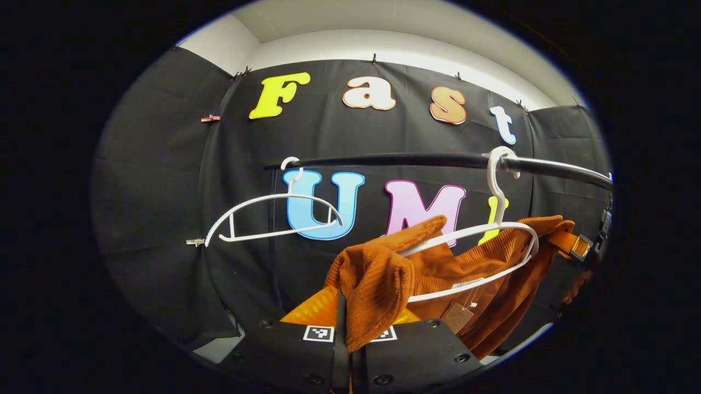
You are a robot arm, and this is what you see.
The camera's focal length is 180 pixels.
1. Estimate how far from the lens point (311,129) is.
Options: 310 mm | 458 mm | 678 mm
678 mm
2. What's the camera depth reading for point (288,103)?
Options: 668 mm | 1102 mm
668 mm
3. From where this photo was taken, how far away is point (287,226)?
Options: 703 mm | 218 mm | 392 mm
703 mm
